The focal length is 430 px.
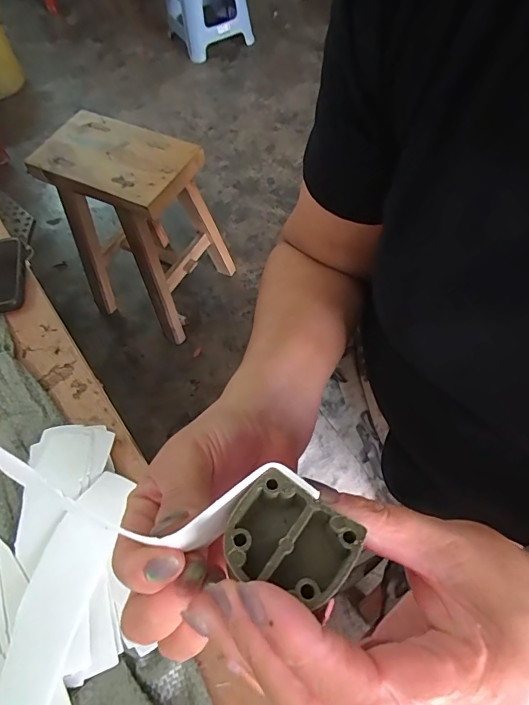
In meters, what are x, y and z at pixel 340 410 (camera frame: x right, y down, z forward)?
(0.073, 0.057, 0.420)

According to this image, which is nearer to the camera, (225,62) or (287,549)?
(287,549)

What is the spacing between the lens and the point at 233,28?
1.795 meters

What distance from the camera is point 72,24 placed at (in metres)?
2.087

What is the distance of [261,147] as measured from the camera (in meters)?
1.544

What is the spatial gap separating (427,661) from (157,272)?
984mm

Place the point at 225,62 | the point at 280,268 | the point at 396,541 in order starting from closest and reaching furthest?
the point at 396,541 → the point at 280,268 → the point at 225,62

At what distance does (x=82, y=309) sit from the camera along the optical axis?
1.230m

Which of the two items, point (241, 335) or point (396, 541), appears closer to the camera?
point (396, 541)

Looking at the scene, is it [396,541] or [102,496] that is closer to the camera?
[396,541]

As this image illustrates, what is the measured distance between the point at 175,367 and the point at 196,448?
0.952 metres

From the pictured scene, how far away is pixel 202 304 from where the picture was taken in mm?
1271

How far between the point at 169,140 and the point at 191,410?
62.1cm

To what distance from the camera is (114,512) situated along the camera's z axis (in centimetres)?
27.3

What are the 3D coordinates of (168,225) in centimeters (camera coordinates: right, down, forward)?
(-28.8, -37.9, 128.6)

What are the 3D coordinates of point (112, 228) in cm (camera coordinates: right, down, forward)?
(-49.6, -40.6, 140.9)

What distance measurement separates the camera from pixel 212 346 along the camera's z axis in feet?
3.786

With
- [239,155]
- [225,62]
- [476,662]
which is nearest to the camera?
[476,662]

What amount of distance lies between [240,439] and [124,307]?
1.199m

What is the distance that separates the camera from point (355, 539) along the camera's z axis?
151mm

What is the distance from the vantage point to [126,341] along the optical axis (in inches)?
46.08

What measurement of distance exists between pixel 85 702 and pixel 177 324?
3.075ft

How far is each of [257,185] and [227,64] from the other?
758 millimetres
